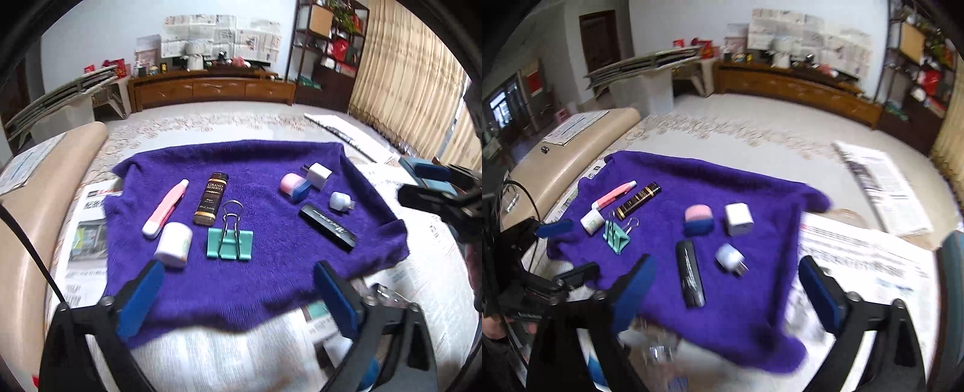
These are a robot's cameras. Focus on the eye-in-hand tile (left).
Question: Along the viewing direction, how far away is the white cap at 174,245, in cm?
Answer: Close to 15.4 cm.

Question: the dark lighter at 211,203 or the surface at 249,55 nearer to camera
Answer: I'd say the dark lighter at 211,203.

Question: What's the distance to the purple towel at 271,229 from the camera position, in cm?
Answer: 20.3 cm from the camera.

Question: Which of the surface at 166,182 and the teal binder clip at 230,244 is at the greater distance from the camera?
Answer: The surface at 166,182, it's more distant.

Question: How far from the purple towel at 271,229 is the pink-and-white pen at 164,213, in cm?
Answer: 11.9 cm

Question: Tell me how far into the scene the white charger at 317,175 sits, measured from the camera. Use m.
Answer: Approximately 0.242 m.

